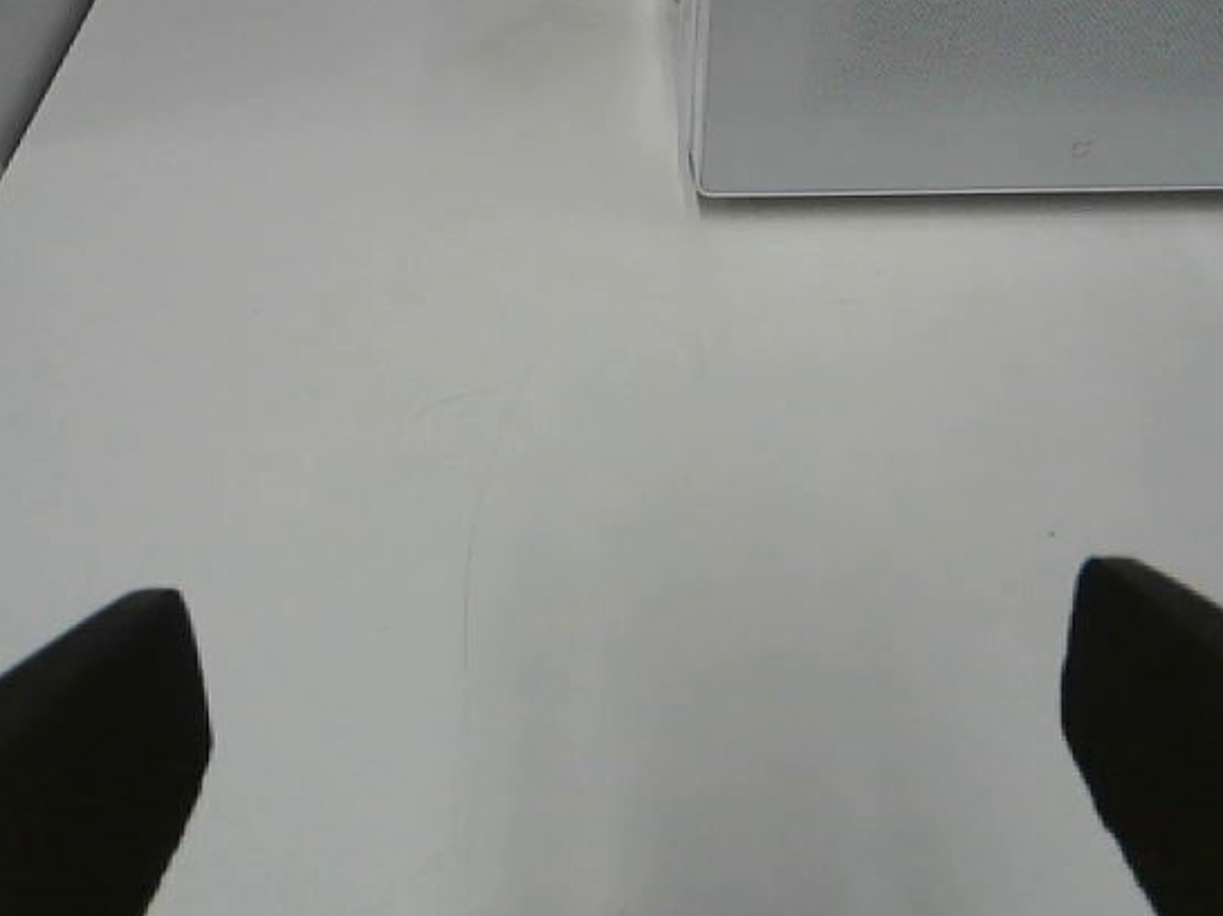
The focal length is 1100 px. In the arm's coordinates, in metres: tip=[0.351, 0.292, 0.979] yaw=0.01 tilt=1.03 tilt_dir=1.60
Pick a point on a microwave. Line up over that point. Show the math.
Microwave: at (1024, 50)
Where the gripper would land: below the image
Error right in the image ≈ 0.165 m
Error up in the image ≈ 0.364 m
Image right, in the arm's axes = (cos(yaw), sin(yaw)) = (cos(0.01), sin(0.01)) = (1.000, 0.010)
Image up, in the arm's axes = (-sin(yaw), cos(yaw)) = (-0.010, 1.000)
Move = error right × image right + error up × image up = 0.165 × (1.000, 0.010) + 0.364 × (-0.010, 1.000) = (0.161, 0.366) m
New position = tip + move = (0.351, 0.292) + (0.161, 0.366) = (0.512, 0.658) m
Length of the move = √(0.161² + 0.366²) = 0.400 m
Lined up before the move (within 0.02 m)? 0.400 ≥ 0.02, so no
